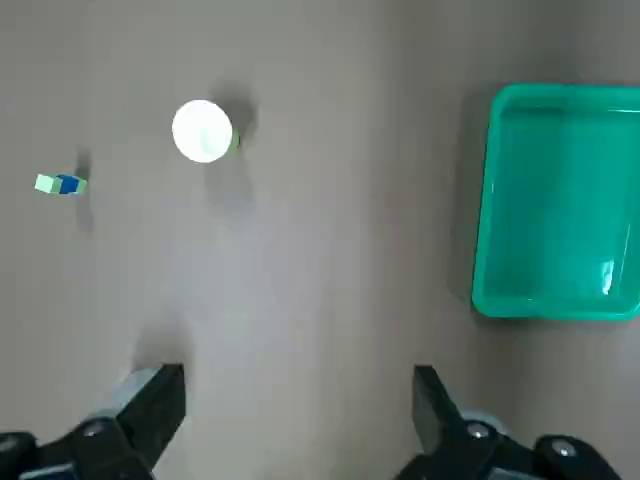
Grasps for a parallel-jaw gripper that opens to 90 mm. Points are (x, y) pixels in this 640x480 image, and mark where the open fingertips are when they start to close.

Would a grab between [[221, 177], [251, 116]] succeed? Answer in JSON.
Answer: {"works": false, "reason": "slips"}

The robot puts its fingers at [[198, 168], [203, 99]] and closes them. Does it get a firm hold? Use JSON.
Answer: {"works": true}

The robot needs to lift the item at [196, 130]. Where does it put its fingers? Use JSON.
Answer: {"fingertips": [[196, 166], [222, 102]]}

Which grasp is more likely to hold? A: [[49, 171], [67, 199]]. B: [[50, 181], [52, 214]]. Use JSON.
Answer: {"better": "A", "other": "finger_hits_object"}

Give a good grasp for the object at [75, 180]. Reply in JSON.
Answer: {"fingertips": [[59, 167], [61, 200]]}

